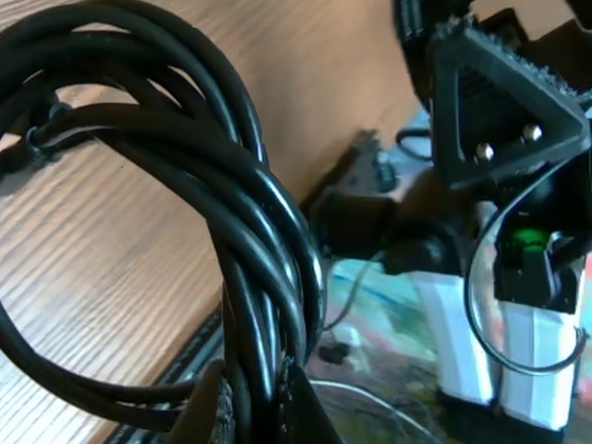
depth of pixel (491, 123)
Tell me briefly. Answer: I'd say 215 mm.
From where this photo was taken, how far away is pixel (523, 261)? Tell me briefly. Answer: I'd estimate 335 mm.
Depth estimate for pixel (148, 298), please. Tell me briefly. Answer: That's 334 mm.
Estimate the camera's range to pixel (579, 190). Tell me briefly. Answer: It's 305 mm away.
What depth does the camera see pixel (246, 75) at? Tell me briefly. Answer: The camera is 402 mm from pixel (246, 75).
